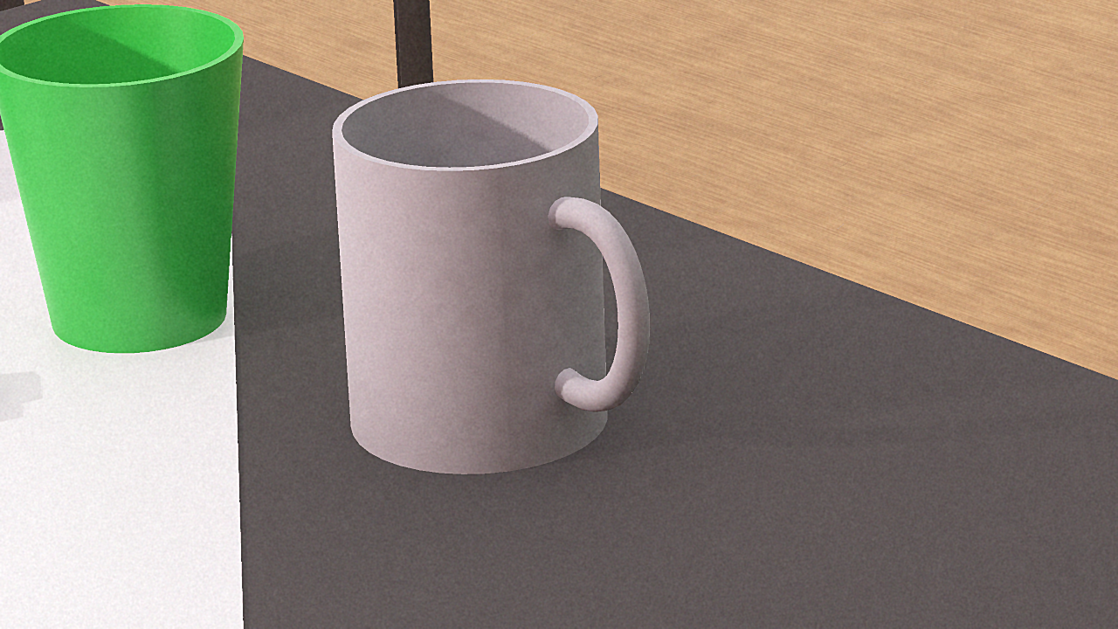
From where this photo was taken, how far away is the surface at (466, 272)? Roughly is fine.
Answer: 112 centimetres.
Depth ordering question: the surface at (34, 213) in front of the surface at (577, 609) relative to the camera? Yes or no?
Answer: No.
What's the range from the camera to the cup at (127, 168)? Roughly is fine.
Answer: 121 centimetres.
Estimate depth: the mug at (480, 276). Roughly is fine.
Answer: 112 centimetres.
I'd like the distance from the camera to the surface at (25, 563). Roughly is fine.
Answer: 109 centimetres.
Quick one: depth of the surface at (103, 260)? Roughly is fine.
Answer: 122 centimetres.
